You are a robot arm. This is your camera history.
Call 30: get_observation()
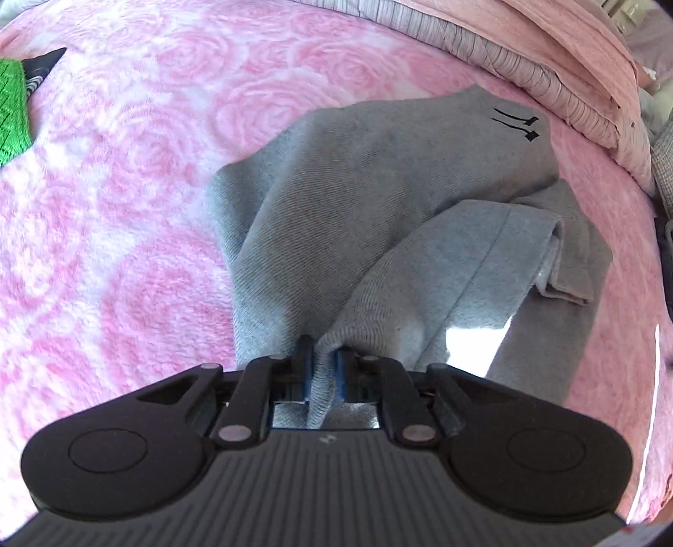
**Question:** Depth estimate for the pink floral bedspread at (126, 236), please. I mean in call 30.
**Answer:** Roughly 18.0 cm.

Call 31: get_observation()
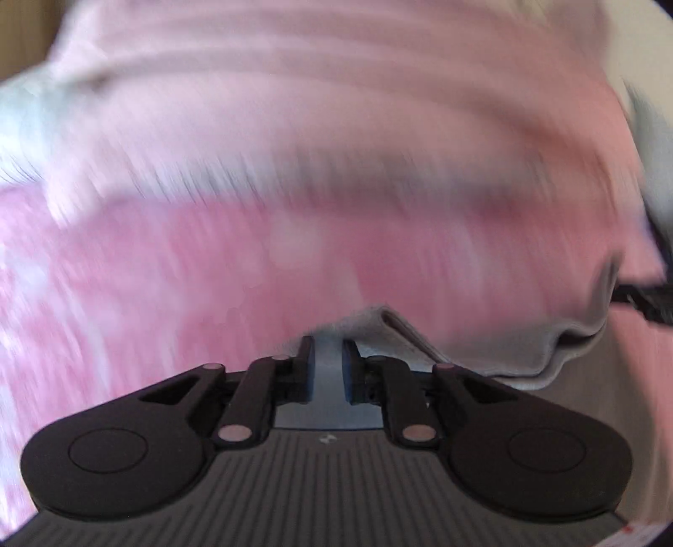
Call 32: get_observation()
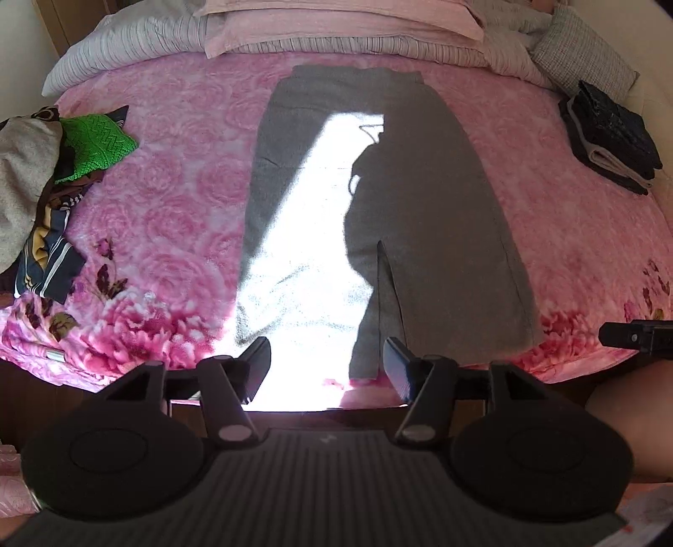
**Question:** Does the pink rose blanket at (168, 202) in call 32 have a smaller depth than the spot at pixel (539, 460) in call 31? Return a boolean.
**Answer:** False

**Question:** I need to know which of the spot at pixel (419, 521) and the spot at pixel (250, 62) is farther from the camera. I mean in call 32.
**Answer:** The spot at pixel (250, 62).

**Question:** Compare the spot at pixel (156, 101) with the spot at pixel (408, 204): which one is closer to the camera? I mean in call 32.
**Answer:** The spot at pixel (408, 204).

